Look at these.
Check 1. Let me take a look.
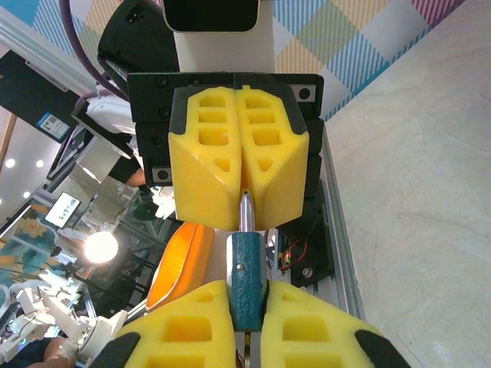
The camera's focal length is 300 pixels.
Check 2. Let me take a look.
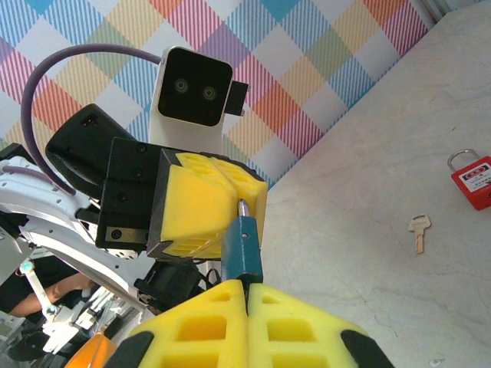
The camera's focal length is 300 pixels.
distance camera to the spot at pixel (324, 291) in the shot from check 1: 37.8 cm.
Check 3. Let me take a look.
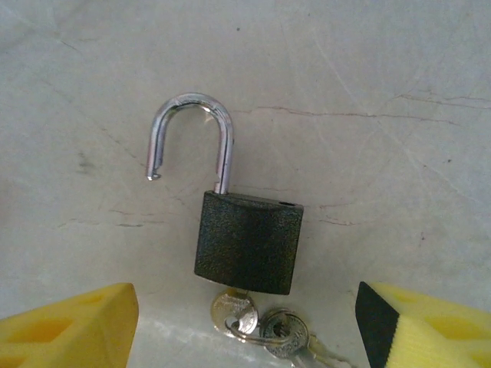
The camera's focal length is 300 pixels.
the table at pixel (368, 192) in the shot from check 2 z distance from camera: 44.6 cm.
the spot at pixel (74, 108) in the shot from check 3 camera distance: 10.7 cm.
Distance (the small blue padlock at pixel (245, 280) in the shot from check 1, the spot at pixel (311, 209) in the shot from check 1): 39.0 cm.
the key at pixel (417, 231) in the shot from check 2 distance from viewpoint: 33.4 cm.
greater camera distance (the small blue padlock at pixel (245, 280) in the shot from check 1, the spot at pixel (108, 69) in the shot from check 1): The spot at pixel (108, 69) in the shot from check 1.
